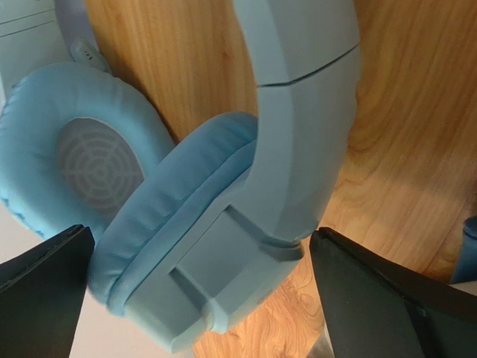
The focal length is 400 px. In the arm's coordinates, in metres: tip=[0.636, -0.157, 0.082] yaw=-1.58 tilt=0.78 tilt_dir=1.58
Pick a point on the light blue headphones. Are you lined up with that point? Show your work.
Light blue headphones: at (220, 208)
Where the gripper would land if lowered straight down: (288, 148)
Gap right in the image ≈ 0.016 m (measured parallel to the ground, though from here the point appears left of the landing spot)
Gap up in the image ≈ 0.034 m (measured parallel to the ground, though from here the point appears below the landing spot)
Image right, in the arm's axes = (cos(yaw), sin(yaw)) = (cos(-1.58), sin(-1.58)) = (-0.009, -1.000)
Image up, in the arm's axes = (-sin(yaw), cos(yaw)) = (1.000, -0.009)
Move = gap right × image right + gap up × image up = 0.016 × (-0.009, -1.000) + 0.034 × (1.000, -0.009) = (0.034, -0.016) m
Goal = tip + move = (0.636, -0.157) + (0.034, -0.016) = (0.670, -0.173) m
Length of the move = √(0.034² + (-0.016)²) = 0.038 m
Lined up (within 0.02 m)? 0.038 ≥ 0.02, so no
